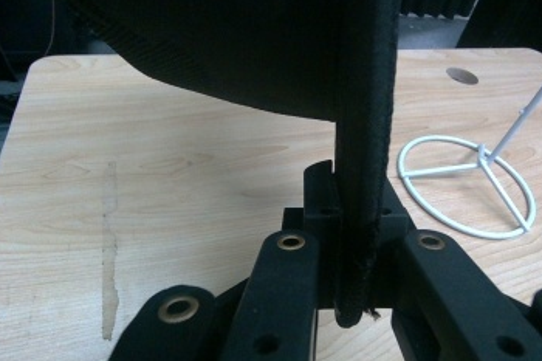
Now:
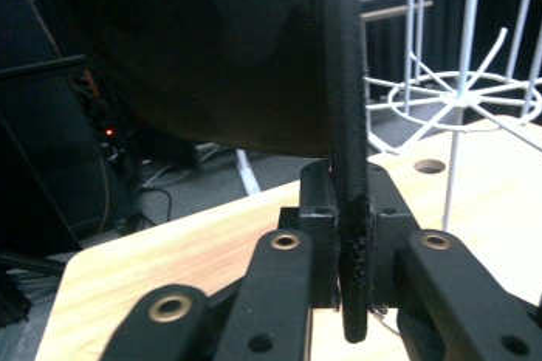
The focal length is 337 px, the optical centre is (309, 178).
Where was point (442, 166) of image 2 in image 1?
[475, 79]
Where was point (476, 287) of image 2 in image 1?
on the gripper
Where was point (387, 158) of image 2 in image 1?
[420, 56]
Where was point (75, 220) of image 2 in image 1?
[11, 47]
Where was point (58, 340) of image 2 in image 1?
[33, 146]
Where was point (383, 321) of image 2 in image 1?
[420, 203]
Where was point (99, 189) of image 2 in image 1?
[45, 17]
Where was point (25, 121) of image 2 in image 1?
out of view
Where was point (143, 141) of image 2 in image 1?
out of view
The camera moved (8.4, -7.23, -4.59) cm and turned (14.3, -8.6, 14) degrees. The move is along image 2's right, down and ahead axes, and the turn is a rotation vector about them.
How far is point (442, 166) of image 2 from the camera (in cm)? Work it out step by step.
In image 1: (475, 79)
Lens distortion: small
Without the rotation = (475, 79) rotated by (-14.3, 8.6, -14) degrees = (511, 117)
Disparity in x = 511 - 442 = 69 px
Pixels from centre = 511 - 309 = 202 px
Depth = (focal length · move right - pixels from centre · move ahead) / disparity = (337 · 8.4 - 202 · (-4.59)) / 69 = (2830.8 - (-927.18)) / 69 = 3757.98 / 69 = 54.5 cm
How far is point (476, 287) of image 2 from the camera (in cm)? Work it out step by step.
In image 1: it moves with the camera, so can't triangulate
Depth by eye ≈ 6.0 cm
